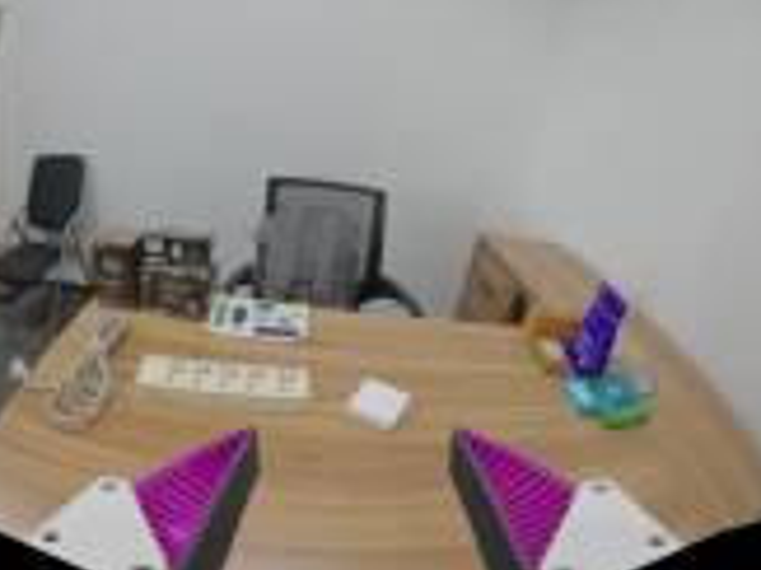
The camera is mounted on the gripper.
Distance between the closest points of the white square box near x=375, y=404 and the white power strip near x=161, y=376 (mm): 55
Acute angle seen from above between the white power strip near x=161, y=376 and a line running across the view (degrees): 12
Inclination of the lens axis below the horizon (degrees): 25
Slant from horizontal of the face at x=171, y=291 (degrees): 88
